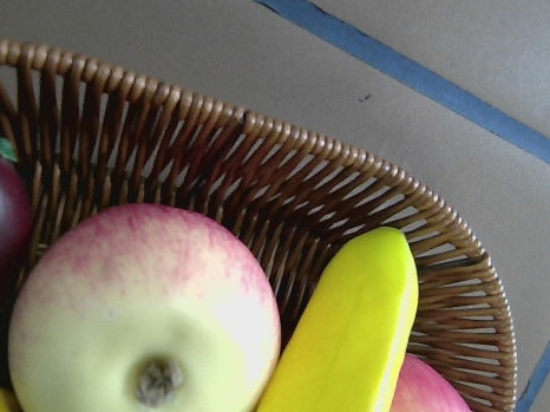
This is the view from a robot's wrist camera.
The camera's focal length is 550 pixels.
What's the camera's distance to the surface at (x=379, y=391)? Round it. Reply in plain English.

That's 15 cm.

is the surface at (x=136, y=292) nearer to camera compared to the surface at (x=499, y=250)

Yes

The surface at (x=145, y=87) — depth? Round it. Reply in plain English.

About 15 cm from the camera.

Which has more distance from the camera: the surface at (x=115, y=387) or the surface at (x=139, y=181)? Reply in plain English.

Probably the surface at (x=139, y=181).

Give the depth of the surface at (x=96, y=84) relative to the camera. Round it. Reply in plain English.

Somewhere near 15 cm.

